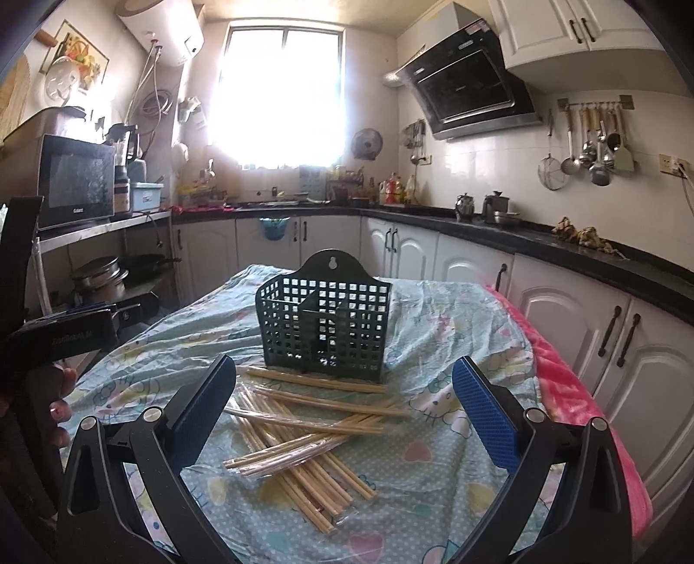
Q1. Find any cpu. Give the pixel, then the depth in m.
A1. Can't see any cpu.

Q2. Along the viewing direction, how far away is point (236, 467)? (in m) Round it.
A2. About 0.19 m.

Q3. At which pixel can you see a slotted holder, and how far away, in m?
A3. (323, 326), 0.35 m

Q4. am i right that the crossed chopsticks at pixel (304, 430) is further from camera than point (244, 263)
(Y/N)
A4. N.

